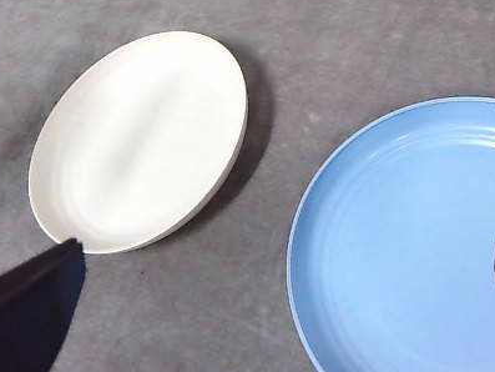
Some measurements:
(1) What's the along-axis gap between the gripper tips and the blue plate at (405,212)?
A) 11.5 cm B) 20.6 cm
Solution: B)
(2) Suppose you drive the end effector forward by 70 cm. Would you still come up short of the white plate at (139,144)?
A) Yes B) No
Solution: B)
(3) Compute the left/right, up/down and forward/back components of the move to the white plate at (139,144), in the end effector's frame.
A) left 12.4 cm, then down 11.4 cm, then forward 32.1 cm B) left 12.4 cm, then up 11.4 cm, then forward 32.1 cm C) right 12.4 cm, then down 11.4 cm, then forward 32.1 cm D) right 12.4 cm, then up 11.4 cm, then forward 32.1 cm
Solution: A)
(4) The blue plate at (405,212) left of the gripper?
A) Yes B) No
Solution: B)
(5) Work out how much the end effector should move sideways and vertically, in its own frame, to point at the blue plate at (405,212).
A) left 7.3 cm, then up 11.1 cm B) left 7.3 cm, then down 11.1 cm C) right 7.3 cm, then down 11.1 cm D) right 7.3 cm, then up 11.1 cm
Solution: C)
